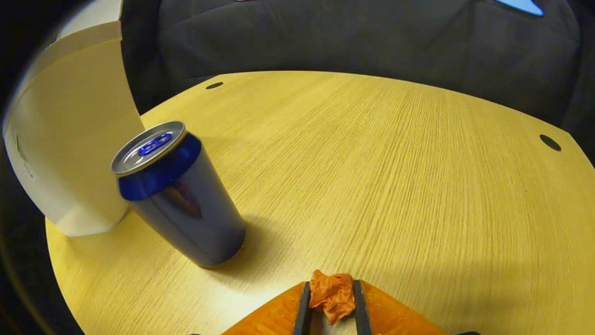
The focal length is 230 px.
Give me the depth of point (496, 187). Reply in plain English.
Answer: 17.4 centimeters or so.
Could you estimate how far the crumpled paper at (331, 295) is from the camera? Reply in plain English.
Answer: I'd say 11.1 centimeters.
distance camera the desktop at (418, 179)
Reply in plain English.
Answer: Somewhere near 19.6 centimeters.
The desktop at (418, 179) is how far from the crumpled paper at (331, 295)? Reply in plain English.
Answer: Looks like 14.5 centimeters.
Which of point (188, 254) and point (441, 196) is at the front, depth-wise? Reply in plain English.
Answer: Point (188, 254), it seems.
